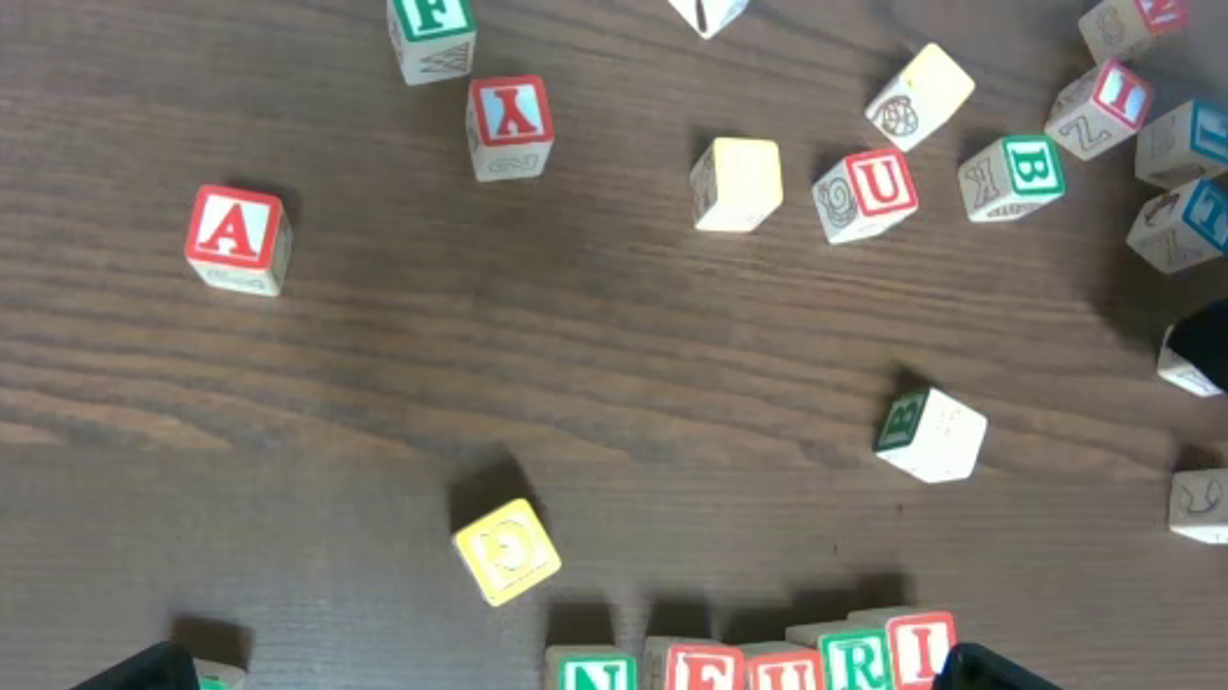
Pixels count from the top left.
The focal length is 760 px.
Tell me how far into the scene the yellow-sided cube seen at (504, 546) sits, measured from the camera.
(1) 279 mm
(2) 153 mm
1
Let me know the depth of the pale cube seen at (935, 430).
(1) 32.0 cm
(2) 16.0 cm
1
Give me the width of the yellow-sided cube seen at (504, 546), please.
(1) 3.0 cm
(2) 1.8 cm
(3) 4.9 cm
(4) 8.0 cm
1
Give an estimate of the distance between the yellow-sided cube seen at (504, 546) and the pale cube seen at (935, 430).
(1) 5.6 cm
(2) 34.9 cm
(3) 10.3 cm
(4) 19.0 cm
4
